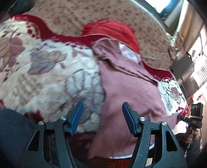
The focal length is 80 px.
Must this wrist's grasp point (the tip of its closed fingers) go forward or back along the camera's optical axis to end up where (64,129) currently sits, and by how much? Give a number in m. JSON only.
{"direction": "back", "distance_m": 0.068}

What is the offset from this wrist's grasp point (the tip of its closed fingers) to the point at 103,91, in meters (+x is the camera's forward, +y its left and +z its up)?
(0.062, -0.002, 0.018)

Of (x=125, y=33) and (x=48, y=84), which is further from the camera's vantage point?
(x=125, y=33)

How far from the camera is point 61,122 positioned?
0.219 ft

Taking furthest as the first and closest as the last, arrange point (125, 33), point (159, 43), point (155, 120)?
point (159, 43), point (125, 33), point (155, 120)

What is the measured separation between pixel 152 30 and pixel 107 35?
53.5 centimetres

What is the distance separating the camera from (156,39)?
568 millimetres

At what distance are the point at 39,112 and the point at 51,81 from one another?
7.6 centimetres

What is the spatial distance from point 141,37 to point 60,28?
66.3 centimetres

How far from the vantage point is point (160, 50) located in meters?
0.658

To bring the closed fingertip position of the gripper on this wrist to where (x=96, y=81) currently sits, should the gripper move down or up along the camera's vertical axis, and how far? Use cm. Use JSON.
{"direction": "up", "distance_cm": 4.3}

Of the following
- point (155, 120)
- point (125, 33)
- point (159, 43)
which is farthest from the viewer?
point (159, 43)

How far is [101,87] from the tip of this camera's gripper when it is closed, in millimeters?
75

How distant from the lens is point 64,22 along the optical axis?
1.172ft

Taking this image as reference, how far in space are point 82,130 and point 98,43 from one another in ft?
1.064

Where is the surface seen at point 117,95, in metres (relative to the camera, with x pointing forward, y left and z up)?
(0.207, -0.039, -0.030)

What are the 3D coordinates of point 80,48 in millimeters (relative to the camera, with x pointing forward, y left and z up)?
(289, 90, 147)

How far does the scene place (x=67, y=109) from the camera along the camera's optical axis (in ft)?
0.481

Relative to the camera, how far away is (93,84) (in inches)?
7.83

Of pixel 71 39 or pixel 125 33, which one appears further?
pixel 125 33

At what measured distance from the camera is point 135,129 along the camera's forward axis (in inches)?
2.57

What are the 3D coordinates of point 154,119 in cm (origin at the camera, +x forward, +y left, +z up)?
(24.7, -20.6, -13.9)

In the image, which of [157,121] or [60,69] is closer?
[60,69]

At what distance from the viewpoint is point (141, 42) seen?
574 mm

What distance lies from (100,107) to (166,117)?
15.27 inches

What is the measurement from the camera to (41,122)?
0.061 m

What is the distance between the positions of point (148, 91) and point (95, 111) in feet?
0.880
